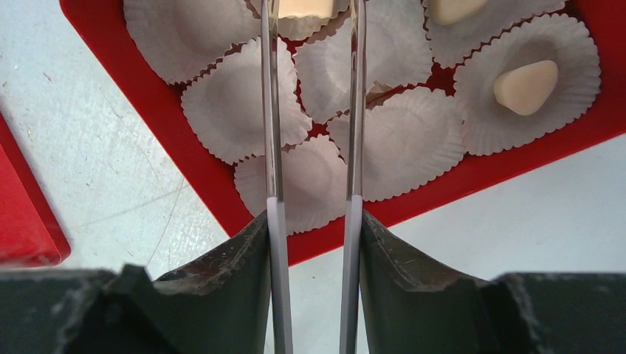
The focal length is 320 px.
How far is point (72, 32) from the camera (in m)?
0.224
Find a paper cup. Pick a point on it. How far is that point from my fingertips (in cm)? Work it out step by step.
Where the fingertips would meet: pixel (314, 215), depth ≈ 14.9 cm
Paper cup: pixel (553, 38), depth ≈ 18.6 cm
Ahead = object depth - fingertip depth = 18.6 - 14.9 = 3.7 cm
Right of the fingertips ≈ 14.1 cm
Down from the fingertips ≈ -10.0 cm
Distance = sqrt(ahead^2 + right^2 + down^2) = sqrt(3.7^2 + 14.1^2 + (-10.0)^2) = 17.7 cm
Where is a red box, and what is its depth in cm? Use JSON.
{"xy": [94, 16], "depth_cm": 17.5}
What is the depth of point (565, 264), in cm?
26.9
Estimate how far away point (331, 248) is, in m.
0.204
